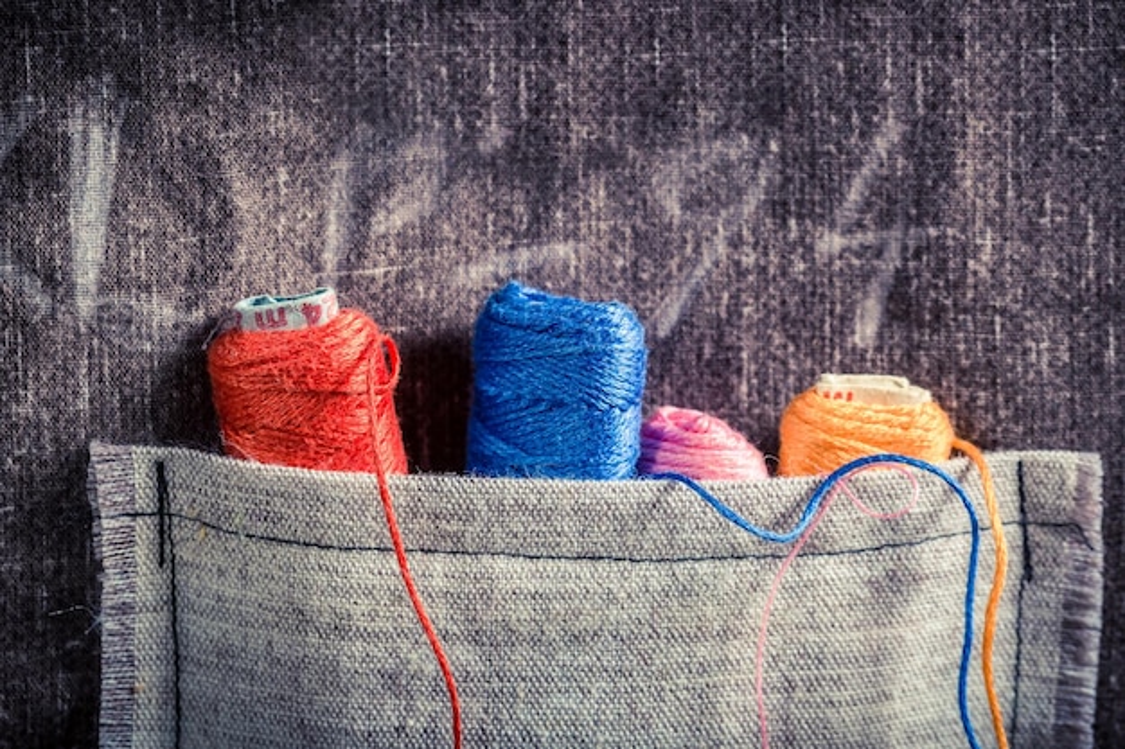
A gripper closing on the ball of yarn at (x=310, y=396) needs an opening of about two centimetres.
The estimated width of the blue yarn spool at (x=556, y=387) is two centimetres.
The Euclidean distance from the paper label on spool at (x=872, y=390) to the ball of yarn at (x=310, y=396) measures seven centimetres.
